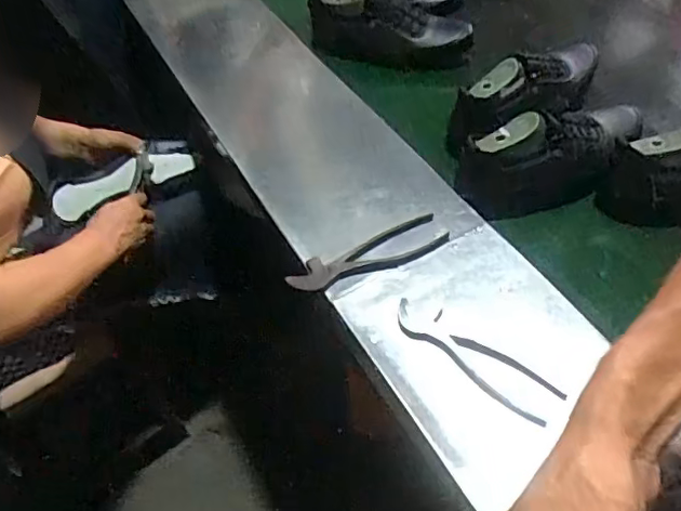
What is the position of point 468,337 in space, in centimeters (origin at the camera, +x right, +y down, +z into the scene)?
(13.9, 8.8, 68.4)

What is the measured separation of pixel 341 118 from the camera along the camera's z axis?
3.097ft

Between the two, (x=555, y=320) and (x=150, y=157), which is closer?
(x=555, y=320)

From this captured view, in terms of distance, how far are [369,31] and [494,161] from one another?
1.281 feet

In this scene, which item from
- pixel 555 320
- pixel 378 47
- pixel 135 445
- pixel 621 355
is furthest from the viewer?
pixel 135 445

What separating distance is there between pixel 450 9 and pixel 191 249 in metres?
0.641

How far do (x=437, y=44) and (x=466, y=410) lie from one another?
2.137 ft

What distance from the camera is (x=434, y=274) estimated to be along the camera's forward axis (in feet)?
2.411

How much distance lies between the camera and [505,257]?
0.746 metres

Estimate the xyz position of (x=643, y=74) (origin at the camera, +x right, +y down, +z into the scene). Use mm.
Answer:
(551, -329, 1150)

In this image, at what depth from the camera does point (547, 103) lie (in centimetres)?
89.8

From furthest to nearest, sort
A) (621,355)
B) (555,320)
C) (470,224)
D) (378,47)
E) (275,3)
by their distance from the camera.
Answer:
(275,3)
(378,47)
(470,224)
(555,320)
(621,355)

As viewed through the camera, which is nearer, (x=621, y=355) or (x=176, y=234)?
(x=621, y=355)

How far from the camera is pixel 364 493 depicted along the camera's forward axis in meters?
1.361

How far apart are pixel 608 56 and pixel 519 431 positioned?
836 millimetres

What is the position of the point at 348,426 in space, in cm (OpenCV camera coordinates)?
(1.8, 37.1, 138.0)

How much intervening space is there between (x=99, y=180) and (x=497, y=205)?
648 millimetres

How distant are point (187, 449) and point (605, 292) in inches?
38.05

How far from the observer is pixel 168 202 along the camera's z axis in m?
1.121

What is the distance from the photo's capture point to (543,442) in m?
0.611

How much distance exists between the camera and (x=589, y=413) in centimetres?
34.0

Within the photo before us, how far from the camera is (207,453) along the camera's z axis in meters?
1.353
